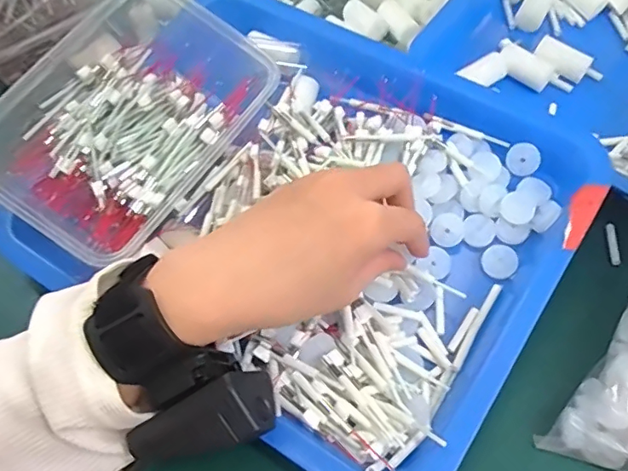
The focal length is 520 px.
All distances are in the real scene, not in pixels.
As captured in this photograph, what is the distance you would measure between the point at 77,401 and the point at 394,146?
23.6cm

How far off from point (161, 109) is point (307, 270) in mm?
179

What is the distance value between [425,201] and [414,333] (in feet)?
0.289

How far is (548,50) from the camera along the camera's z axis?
1.287 ft

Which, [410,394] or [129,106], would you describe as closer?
[410,394]

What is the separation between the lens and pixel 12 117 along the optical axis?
0.322 m

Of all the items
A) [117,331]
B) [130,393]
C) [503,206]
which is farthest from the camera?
[503,206]

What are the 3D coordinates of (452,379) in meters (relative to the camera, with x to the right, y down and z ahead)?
(0.078, 0.081, 0.286)

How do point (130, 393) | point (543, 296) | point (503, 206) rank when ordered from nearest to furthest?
point (130, 393) < point (543, 296) < point (503, 206)

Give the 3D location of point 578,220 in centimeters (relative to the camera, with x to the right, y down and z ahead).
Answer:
(15.3, -0.9, 29.7)

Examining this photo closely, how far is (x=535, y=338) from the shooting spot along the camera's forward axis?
0.316 metres

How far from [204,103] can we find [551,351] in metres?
0.272

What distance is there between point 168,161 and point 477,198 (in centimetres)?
19.5

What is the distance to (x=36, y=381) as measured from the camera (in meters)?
0.239

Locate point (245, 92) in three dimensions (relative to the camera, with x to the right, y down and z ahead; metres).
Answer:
(-0.044, -0.093, 0.353)

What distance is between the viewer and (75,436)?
0.786 ft

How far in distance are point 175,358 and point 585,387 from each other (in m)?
0.216

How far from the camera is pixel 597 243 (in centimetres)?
34.2

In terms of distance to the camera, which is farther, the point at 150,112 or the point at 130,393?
the point at 150,112

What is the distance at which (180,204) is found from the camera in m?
0.331

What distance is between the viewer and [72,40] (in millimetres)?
329

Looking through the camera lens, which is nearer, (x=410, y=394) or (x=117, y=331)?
(x=117, y=331)

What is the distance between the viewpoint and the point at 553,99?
15.43 inches
